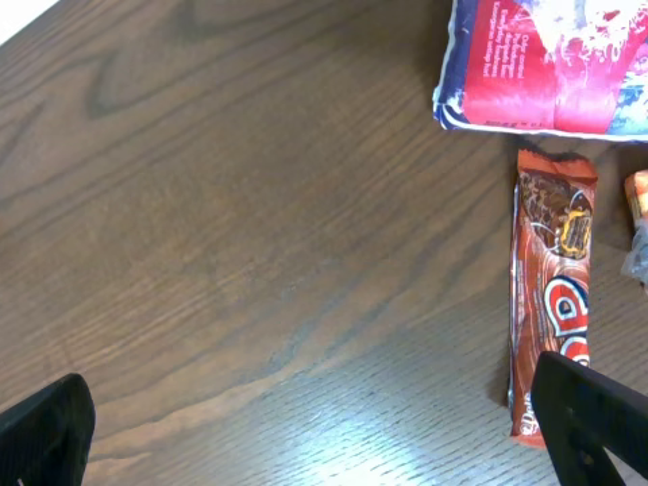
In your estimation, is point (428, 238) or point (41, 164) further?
point (41, 164)

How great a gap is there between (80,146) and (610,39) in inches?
13.87

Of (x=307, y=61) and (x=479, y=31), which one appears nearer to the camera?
(x=479, y=31)

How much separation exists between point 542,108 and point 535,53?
0.093 ft

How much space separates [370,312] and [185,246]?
0.14m

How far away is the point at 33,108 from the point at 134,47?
3.95 inches

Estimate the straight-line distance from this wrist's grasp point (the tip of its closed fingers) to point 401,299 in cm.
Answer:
21.2

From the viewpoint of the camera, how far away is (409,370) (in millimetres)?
298

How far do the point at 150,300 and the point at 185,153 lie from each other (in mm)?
114

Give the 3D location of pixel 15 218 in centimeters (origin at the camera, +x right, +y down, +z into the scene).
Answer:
(-25.3, -2.0, 34.3)

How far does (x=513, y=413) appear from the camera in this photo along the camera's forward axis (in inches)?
10.88

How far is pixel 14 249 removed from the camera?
343 millimetres

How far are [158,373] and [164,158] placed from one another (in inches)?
6.40

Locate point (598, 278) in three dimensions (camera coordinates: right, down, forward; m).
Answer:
(0.170, 0.022, 0.280)

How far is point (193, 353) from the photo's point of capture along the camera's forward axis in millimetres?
320

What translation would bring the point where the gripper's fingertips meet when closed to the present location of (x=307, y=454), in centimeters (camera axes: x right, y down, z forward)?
(-0.6, 11.5, 21.4)

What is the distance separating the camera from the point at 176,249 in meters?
0.32

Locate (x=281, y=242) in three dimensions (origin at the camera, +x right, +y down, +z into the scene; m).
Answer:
(-0.031, 0.000, 0.310)

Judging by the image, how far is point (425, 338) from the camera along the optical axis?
0.972ft

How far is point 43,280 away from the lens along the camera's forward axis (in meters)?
0.34

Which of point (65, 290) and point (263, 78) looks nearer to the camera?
point (263, 78)

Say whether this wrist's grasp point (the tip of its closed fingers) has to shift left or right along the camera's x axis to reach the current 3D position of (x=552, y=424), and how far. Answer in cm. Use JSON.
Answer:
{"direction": "right", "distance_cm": 5.1}

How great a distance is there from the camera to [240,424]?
0.32 m

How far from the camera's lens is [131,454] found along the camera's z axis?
1.078 ft

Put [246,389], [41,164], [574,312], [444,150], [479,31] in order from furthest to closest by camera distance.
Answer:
1. [41,164]
2. [246,389]
3. [444,150]
4. [574,312]
5. [479,31]

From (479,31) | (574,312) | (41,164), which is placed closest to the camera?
(479,31)

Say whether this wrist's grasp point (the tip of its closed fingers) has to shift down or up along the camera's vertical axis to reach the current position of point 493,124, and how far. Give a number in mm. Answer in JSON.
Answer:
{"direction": "up", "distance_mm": 101}
